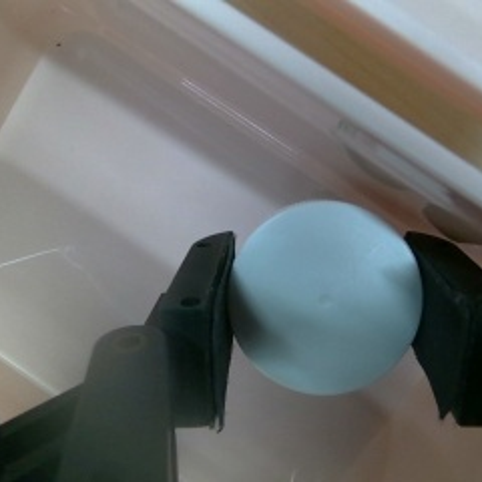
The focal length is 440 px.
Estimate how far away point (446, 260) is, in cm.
8.8
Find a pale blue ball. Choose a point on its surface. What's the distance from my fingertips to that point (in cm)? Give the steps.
Where the fingertips would meet: pixel (315, 265), depth ≈ 11.2 cm
Pale blue ball: pixel (324, 294), depth ≈ 8.7 cm
Forward = object depth − fingertip depth = 8.7 − 11.2 = -2.5 cm
Right of the fingertips ≈ 0.0 cm
Down from the fingertips ≈ 0.4 cm
Straight-line distance = √(forward² + right² + down²) = √((-2.5)² + 0.0² + 0.4²) = 2.5 cm
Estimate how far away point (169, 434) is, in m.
0.053
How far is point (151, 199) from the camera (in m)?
0.182
